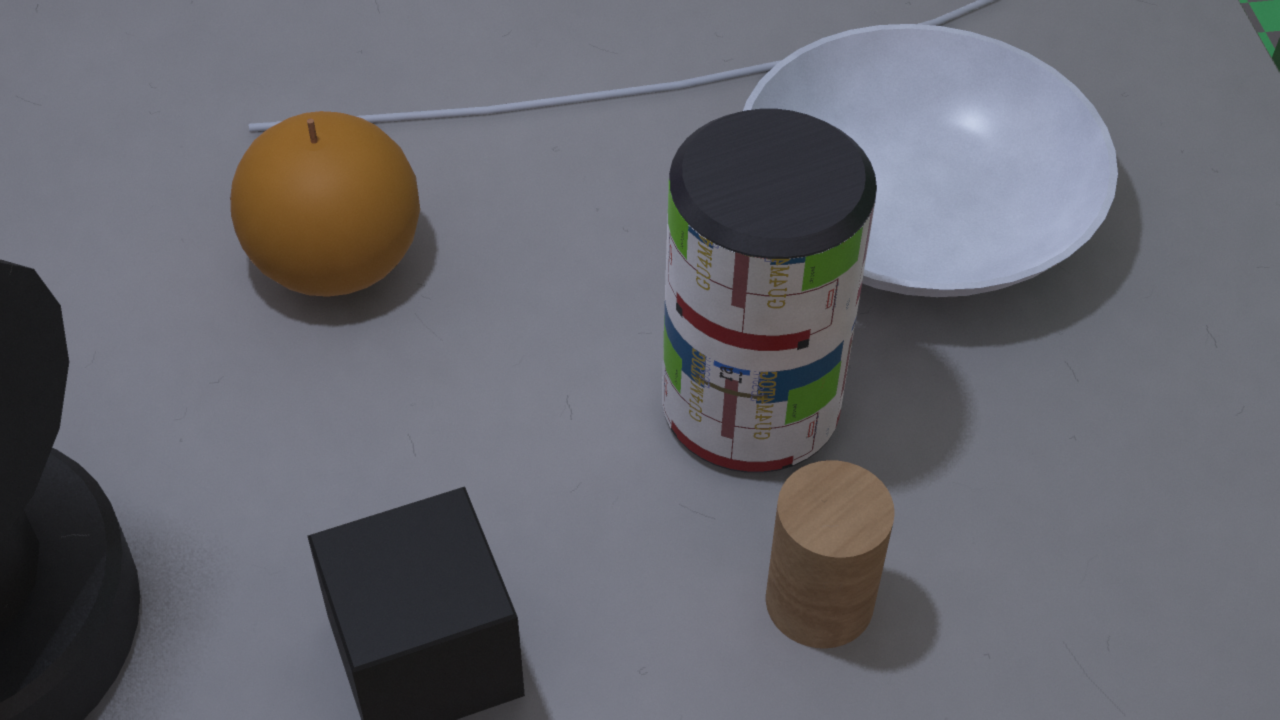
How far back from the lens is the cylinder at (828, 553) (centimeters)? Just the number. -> 53.2
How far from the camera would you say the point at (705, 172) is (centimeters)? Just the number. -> 54.3
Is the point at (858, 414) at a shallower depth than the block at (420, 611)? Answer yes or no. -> No
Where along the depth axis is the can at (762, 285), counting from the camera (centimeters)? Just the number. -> 53.7
